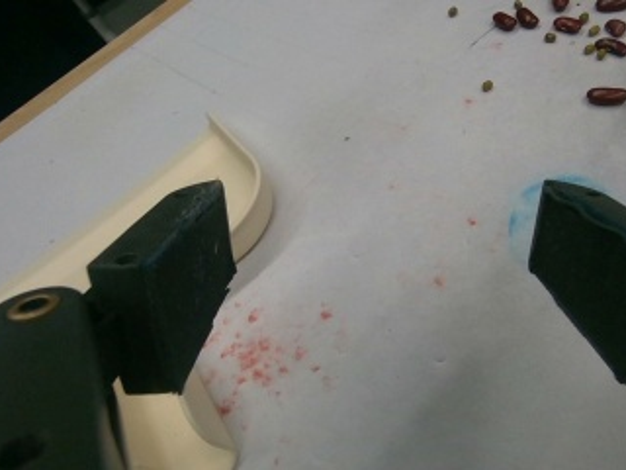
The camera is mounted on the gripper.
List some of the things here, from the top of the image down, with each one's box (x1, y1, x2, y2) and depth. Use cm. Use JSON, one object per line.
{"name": "red kidney bean", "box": [493, 12, 516, 31], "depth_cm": 23.1}
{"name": "red kidney bean", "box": [554, 16, 583, 35], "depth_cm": 21.5}

